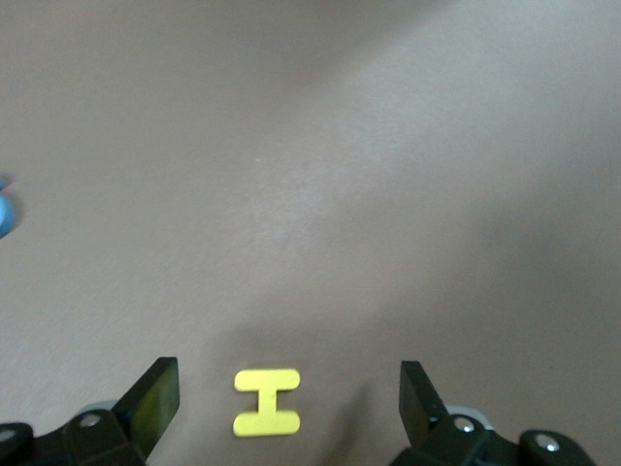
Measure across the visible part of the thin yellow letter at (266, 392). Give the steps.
Physical size ~ 3.0 cm
Opposite edges: (266, 369), (266, 435)
Size in the image = 435 - 369 = 66 px
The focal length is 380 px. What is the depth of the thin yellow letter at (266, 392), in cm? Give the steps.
Distance = focal length * physical size / size in the image = 380 * 3.0 / 66 = 17.3 cm
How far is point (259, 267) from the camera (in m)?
0.199
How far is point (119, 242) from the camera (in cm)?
19.2
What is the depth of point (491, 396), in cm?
20.2
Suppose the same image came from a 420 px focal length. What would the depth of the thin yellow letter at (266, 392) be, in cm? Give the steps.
Distance = focal length * physical size / size in the image = 420 * 3.0 / 66 = 19.1 cm
